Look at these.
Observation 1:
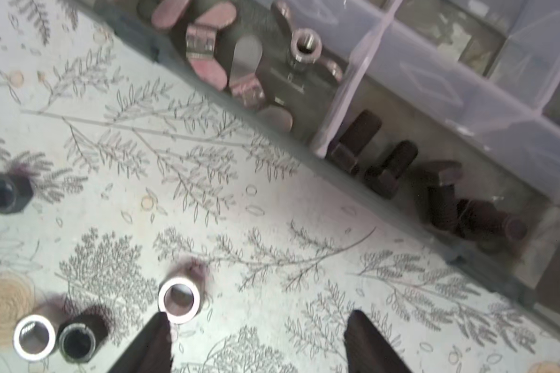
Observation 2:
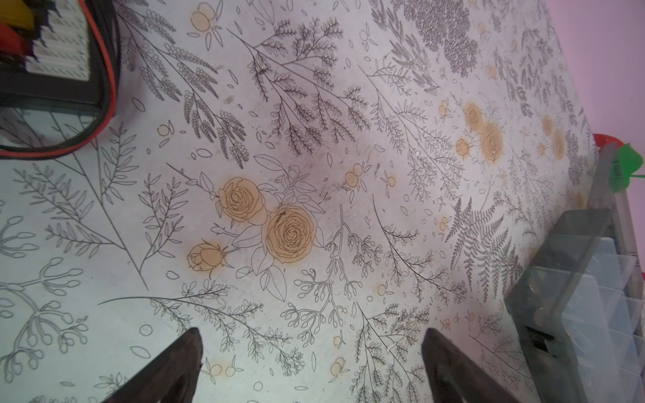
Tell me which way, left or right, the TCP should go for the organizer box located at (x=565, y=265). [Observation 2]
right
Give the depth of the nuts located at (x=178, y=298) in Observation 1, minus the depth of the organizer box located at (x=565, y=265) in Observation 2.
-3.1 inches
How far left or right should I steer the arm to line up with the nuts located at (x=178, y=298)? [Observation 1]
1.8 inches to the left
